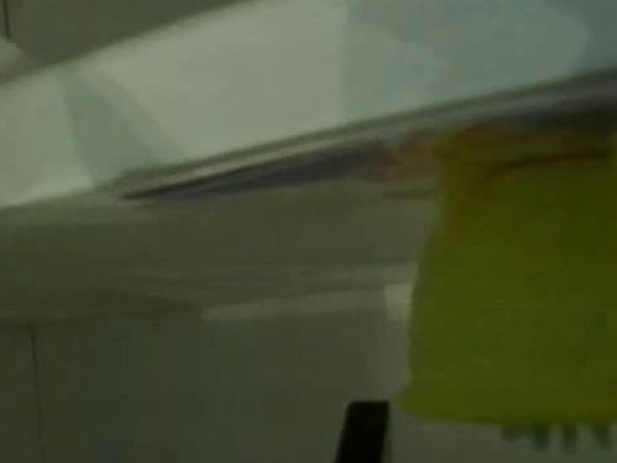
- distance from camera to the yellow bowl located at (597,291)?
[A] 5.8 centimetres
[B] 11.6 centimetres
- [B] 11.6 centimetres
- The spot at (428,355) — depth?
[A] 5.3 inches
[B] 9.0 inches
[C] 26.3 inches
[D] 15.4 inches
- [A] 5.3 inches
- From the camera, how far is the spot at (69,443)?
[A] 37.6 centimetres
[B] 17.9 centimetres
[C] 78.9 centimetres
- [C] 78.9 centimetres
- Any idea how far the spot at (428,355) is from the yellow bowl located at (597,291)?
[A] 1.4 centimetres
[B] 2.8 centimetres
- [B] 2.8 centimetres
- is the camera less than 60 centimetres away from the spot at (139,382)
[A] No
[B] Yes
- [A] No
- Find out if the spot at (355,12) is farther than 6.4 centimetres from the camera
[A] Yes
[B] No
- [A] Yes
